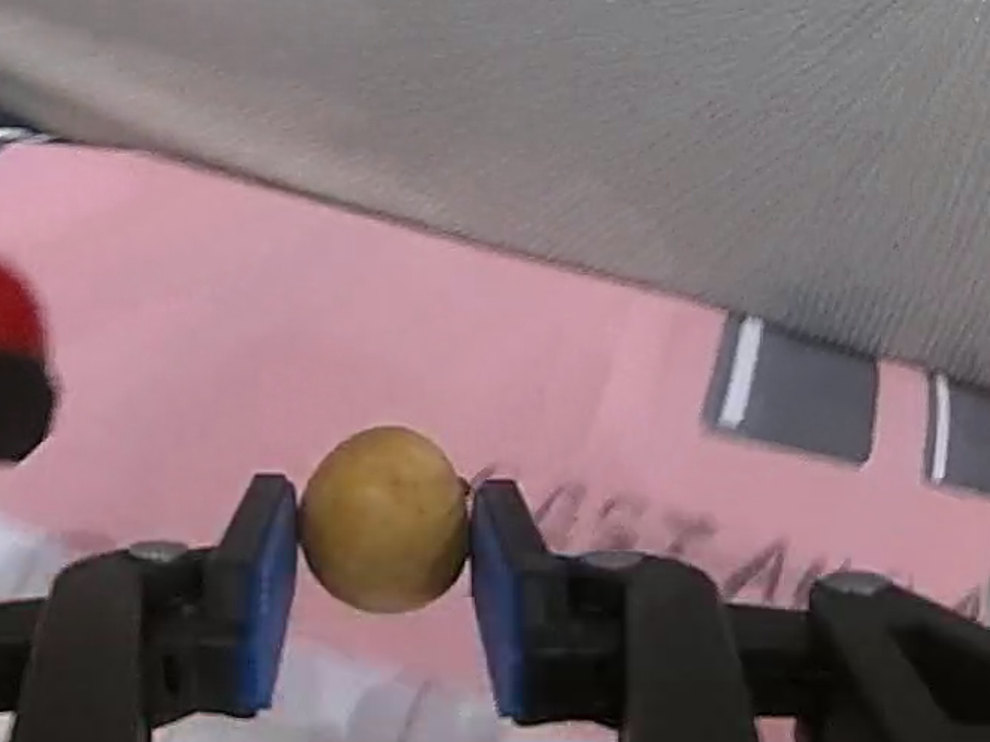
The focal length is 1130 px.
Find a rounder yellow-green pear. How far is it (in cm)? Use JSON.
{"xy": [383, 499], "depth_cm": 14.2}
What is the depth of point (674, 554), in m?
0.25
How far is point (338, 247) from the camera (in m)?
0.33
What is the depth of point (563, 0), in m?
0.27
